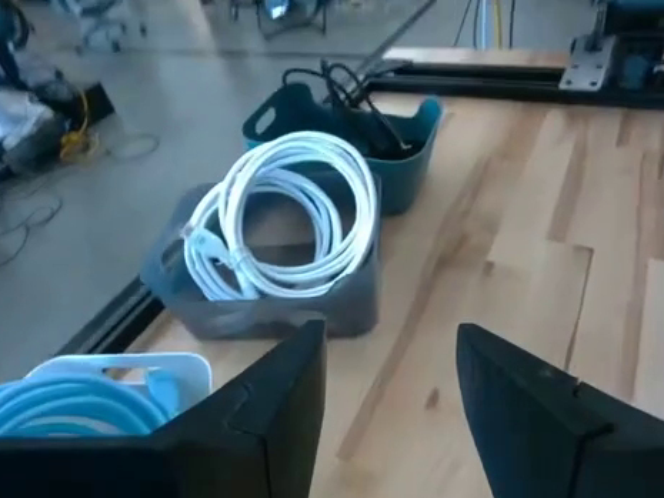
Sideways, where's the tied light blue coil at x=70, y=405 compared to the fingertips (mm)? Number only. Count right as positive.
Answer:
-189
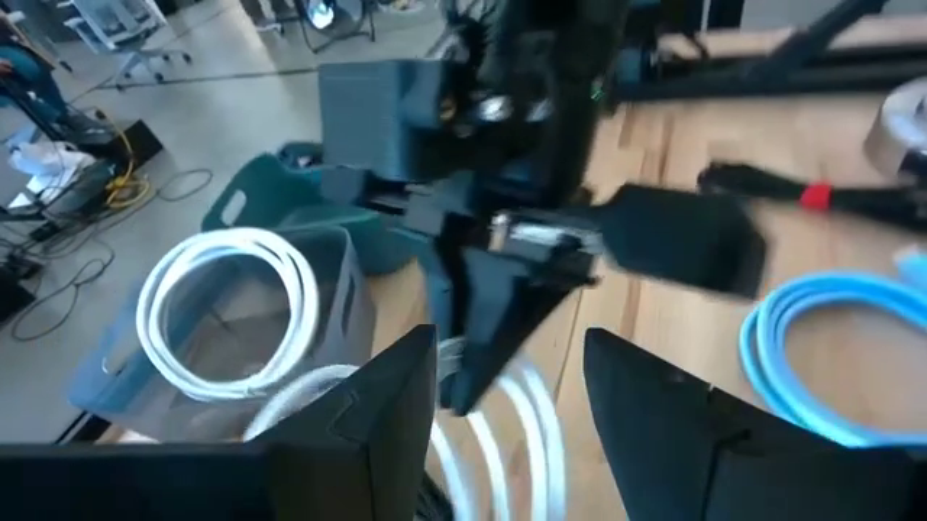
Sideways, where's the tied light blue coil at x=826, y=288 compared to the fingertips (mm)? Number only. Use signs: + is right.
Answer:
230
